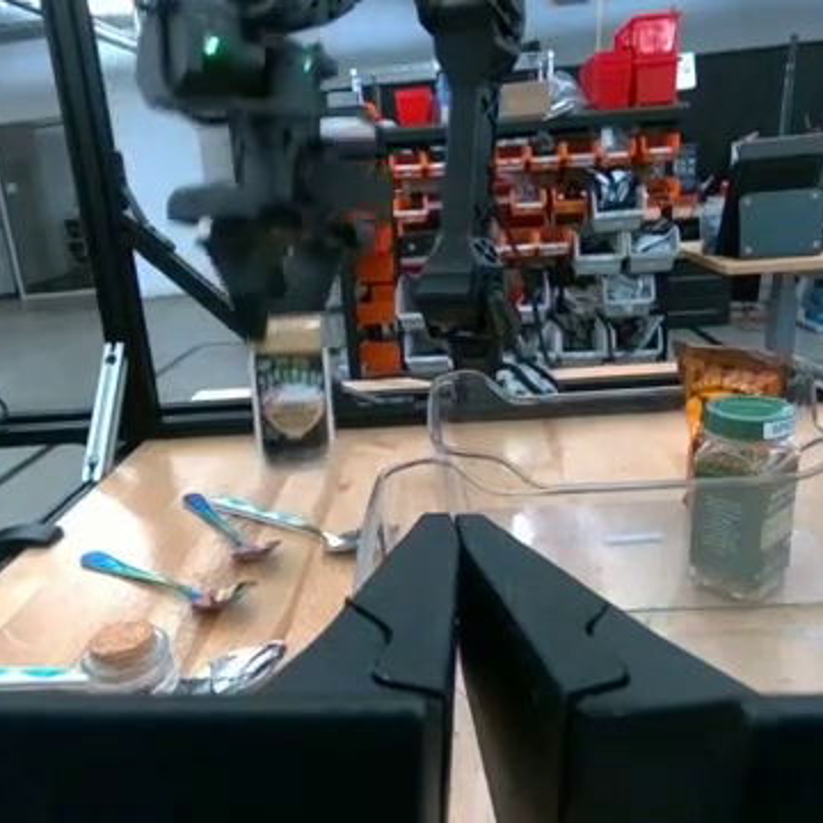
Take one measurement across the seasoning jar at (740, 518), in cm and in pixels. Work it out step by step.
Physical size ≈ 10.8 cm
Opposite edges: (733, 594), (752, 396)
Size in the image = √((752 - 733)² + (594 - 396)²) = 199 px
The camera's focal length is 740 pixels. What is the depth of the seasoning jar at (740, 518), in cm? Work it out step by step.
Distance = focal length · physical size / size in the image = 740 · 10.8 / 199 = 40.2 cm
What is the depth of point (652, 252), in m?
2.15
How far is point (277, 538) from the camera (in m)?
0.55
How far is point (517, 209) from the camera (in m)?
2.20
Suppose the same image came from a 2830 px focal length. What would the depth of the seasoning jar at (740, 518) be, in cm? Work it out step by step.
Distance = focal length · physical size / size in the image = 2830 · 10.8 / 199 = 153.6 cm
